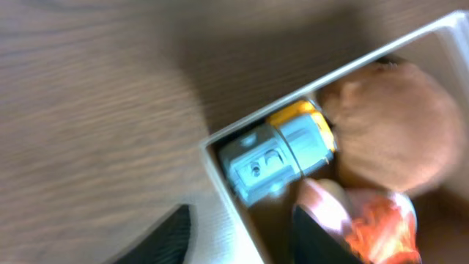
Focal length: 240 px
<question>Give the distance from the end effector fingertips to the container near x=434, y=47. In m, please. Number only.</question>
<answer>0.300</answer>
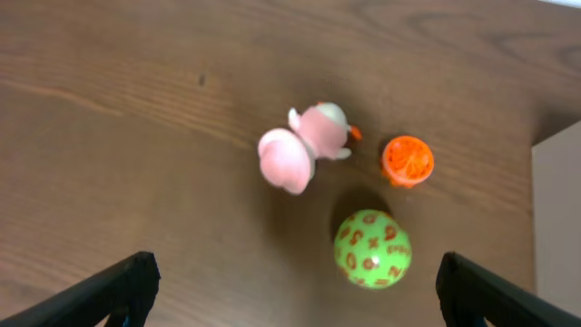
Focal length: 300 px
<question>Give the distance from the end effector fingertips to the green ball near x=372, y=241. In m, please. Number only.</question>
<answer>0.157</answer>
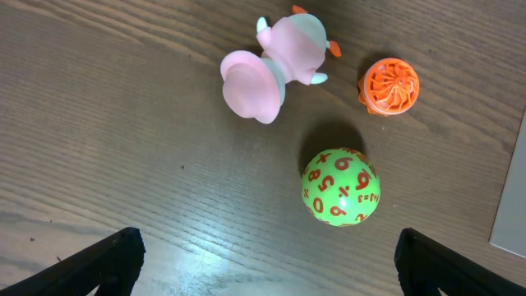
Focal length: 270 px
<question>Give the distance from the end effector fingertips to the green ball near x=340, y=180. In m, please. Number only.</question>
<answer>0.122</answer>
